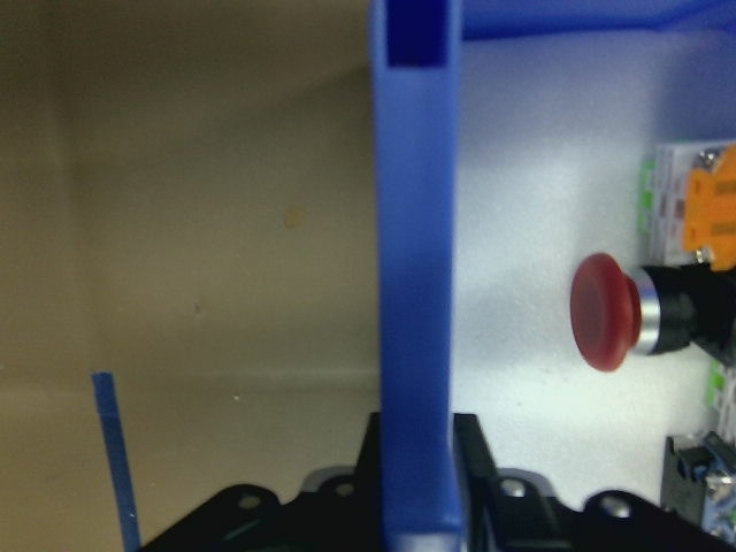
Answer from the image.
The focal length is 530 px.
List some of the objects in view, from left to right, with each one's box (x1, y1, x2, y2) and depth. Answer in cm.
- blue tape strip: [92, 373, 140, 552]; 24.6 cm
- red emergency stop button: [570, 253, 641, 371]; 16.1 cm
- black electronic component: [661, 431, 736, 546]; 18.5 cm
- orange electronic connector: [682, 146, 736, 270]; 15.2 cm

